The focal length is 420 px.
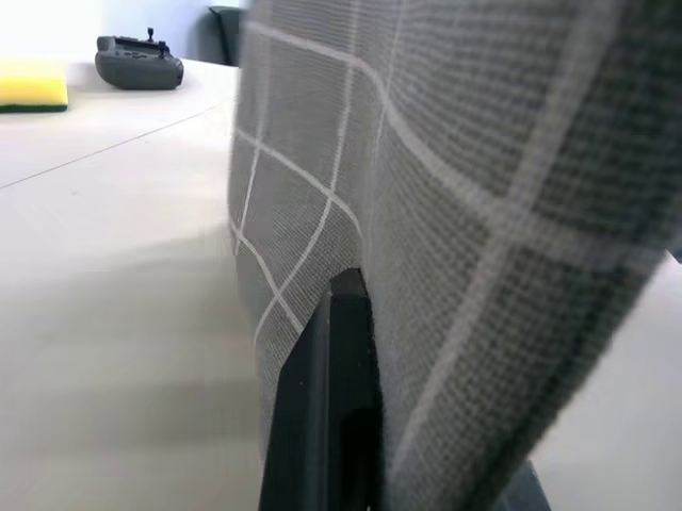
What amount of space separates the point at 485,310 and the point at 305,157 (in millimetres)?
76

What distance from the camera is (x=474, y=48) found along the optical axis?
0.055 metres

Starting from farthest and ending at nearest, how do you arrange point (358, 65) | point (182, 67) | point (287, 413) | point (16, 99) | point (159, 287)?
point (182, 67), point (16, 99), point (159, 287), point (358, 65), point (287, 413)

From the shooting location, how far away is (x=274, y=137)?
0.130 m

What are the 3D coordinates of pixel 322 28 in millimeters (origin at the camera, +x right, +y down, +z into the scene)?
(-4, -57, 103)

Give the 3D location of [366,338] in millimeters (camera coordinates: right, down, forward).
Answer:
(4, 13, 66)

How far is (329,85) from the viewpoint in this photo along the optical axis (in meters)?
0.105

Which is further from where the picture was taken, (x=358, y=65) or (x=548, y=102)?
(x=358, y=65)

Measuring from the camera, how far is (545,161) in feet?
0.158

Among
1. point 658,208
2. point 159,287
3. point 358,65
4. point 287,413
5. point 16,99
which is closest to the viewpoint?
point 658,208

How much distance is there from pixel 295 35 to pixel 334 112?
0.089ft

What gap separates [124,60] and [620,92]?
1.682ft

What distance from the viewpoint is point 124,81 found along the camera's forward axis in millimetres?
449

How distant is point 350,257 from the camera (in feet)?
0.321

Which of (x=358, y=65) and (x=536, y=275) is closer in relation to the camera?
(x=536, y=275)

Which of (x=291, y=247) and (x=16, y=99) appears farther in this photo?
(x=16, y=99)

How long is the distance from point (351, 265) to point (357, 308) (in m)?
0.026

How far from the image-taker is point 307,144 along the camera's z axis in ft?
0.376

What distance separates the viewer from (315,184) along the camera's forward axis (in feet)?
0.365

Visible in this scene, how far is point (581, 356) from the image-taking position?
0.048m

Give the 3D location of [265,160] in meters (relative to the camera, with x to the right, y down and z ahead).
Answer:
(-0.024, -0.031, 0.135)
